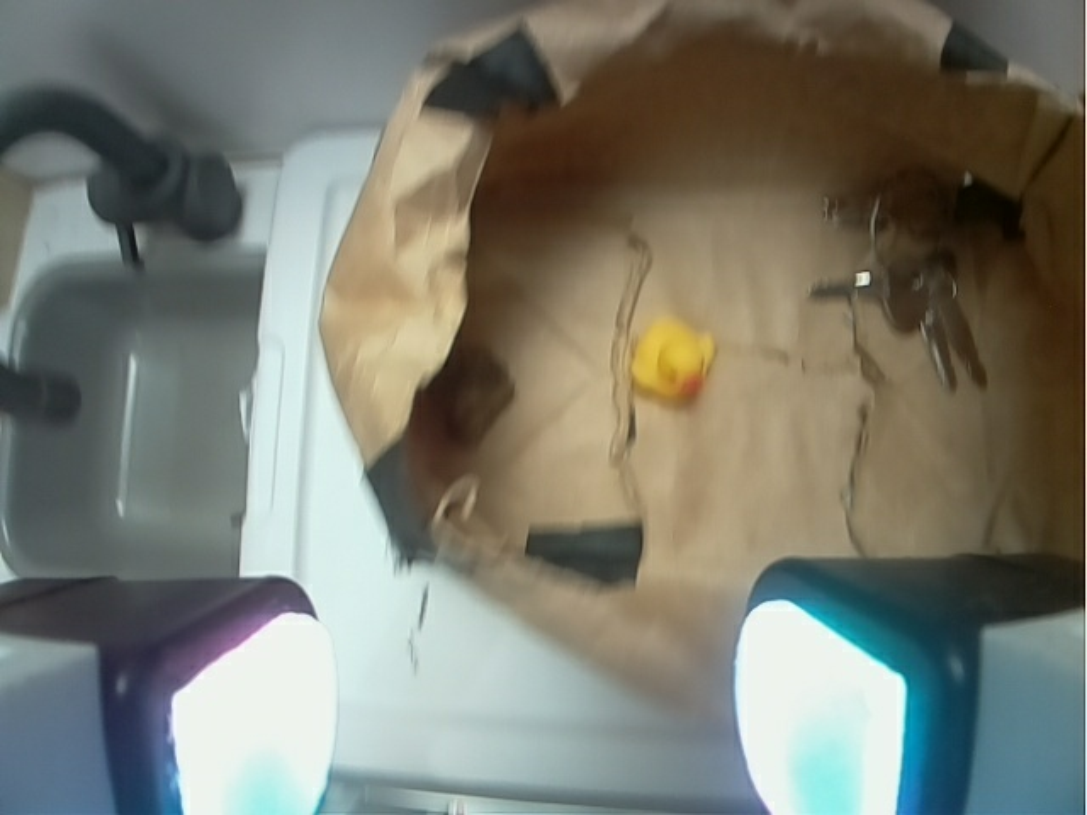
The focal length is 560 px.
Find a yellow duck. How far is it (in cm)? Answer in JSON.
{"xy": [673, 355], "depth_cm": 22.2}
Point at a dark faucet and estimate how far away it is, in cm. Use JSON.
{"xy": [145, 182], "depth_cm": 26.0}
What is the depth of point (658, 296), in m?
0.249
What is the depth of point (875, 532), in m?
0.229
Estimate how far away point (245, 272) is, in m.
0.303
